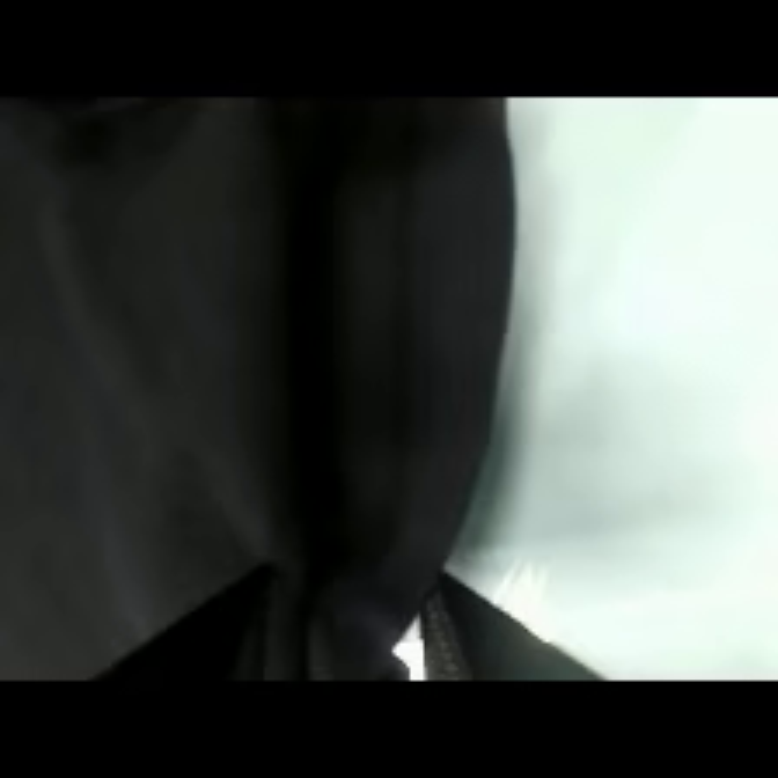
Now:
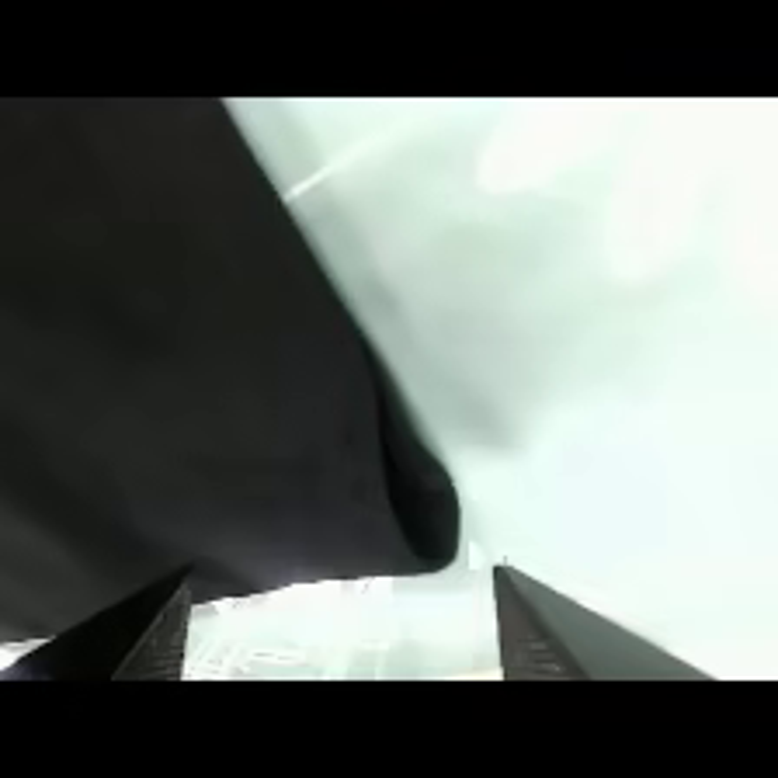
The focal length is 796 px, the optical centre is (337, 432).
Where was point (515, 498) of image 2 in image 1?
out of view
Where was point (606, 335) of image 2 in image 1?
out of view
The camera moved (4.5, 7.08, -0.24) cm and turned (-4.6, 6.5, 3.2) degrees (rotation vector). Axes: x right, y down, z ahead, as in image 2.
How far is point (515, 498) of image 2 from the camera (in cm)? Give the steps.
Match in image 1: out of view, so can't triangulate
Estimated depth ≈ 20.5 cm
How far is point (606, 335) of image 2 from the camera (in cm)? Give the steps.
Match in image 1: out of view, so can't triangulate
Estimated depth ≈ 17.0 cm
